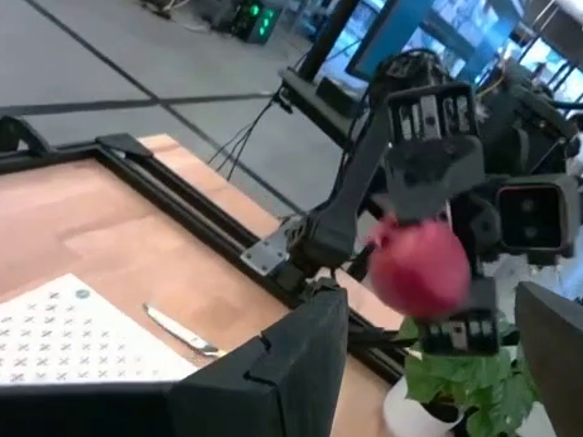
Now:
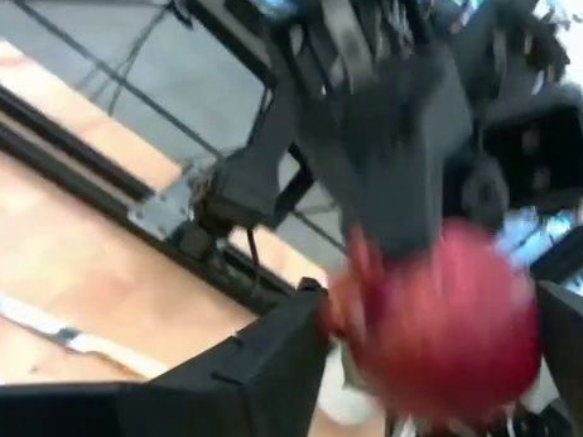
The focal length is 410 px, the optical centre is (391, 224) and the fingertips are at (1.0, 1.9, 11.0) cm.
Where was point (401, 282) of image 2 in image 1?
[401, 234]
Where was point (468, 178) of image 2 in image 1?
[477, 215]
